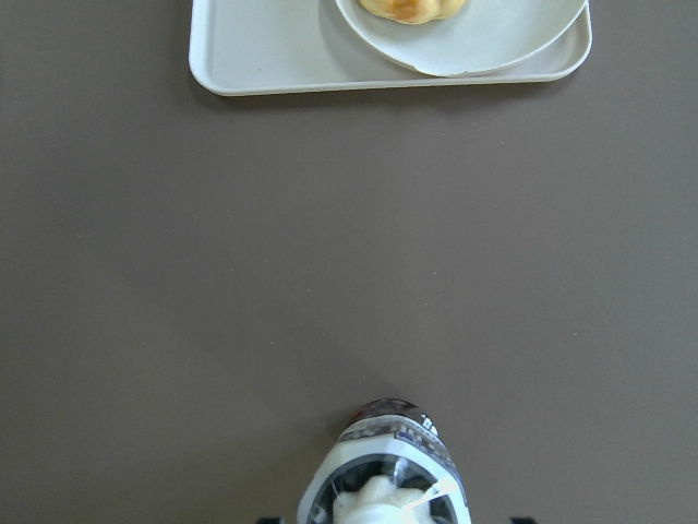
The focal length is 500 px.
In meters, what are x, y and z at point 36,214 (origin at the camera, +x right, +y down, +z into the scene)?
(-0.249, -0.036, 0.400)

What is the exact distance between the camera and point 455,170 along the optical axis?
0.38 meters

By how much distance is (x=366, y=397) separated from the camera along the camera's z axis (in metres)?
0.35

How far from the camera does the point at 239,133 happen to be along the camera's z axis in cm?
39.7

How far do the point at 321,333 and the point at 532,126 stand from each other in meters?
0.22

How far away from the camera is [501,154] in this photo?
374 millimetres

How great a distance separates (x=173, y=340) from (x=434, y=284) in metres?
0.19

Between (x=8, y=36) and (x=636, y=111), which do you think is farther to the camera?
(x=8, y=36)

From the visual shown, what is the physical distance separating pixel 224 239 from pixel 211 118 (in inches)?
3.97

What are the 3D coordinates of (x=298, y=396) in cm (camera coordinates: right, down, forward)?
(-3.6, 9.5, 35.3)

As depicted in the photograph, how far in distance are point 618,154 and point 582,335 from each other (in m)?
0.14

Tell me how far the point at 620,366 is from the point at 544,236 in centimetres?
10.0

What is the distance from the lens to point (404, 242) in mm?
367

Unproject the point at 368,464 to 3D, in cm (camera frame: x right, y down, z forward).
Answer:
(0.6, 7.2, 17.7)

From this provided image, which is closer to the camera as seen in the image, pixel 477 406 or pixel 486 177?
pixel 477 406

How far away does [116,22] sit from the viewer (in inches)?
16.87

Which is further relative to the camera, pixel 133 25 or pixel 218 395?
pixel 133 25

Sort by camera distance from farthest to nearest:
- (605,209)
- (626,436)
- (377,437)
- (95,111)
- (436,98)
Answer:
(95,111), (436,98), (605,209), (626,436), (377,437)

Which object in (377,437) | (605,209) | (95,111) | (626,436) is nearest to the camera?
(377,437)

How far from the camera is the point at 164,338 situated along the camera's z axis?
370 mm

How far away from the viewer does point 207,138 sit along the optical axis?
0.40m

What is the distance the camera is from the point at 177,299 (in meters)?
0.38

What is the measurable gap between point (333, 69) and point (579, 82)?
18.8 centimetres
